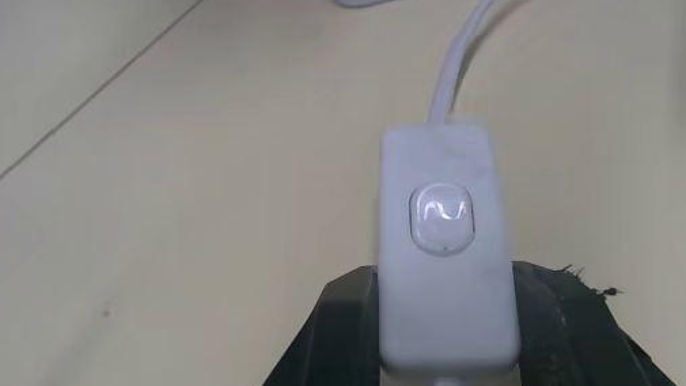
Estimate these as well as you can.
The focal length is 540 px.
- the small white switch @ <442, 245> depth: 8.8cm
- the small white switch @ <442, 245> width, estimated: 1.0cm
